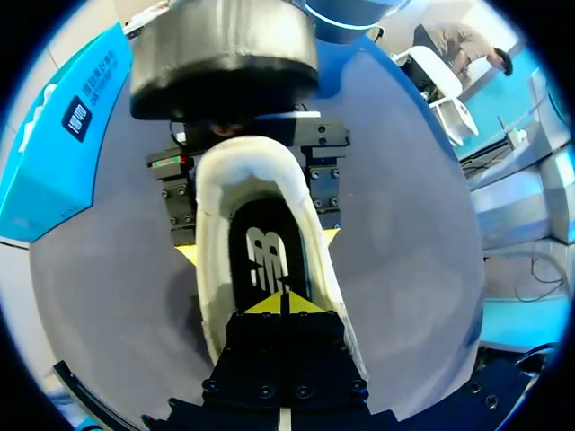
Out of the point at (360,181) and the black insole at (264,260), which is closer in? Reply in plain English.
The black insole at (264,260) is closer to the camera.

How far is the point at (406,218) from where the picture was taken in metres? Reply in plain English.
It's 0.208 meters away.

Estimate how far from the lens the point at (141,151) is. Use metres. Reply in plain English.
About 0.175 meters.

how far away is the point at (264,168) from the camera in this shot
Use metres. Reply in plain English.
Estimated at 0.072 meters.

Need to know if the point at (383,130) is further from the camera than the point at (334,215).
yes

